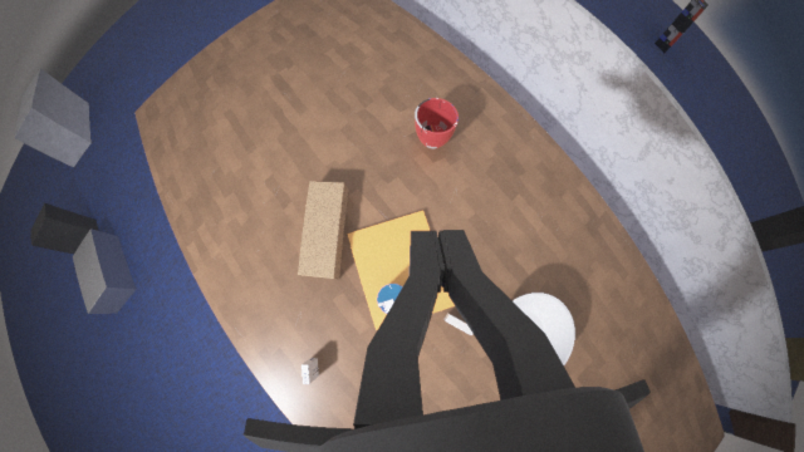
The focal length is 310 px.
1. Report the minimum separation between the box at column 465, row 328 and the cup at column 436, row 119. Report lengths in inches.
11.1
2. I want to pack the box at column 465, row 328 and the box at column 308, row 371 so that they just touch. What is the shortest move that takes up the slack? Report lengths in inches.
8.9
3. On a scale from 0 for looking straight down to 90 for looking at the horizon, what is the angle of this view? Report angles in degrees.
11
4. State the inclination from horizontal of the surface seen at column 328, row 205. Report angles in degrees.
0
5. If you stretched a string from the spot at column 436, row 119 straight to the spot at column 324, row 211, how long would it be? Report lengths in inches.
10.3
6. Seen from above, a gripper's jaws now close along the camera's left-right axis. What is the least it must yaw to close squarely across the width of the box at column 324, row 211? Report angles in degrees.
8
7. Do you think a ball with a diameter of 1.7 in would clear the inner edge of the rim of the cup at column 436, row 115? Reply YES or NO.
YES
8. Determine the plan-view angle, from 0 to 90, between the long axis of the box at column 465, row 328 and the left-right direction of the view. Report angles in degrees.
31
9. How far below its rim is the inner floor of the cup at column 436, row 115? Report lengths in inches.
2.8
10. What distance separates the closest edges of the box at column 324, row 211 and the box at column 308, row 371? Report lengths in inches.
5.5
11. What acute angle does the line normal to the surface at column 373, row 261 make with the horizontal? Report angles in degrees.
90
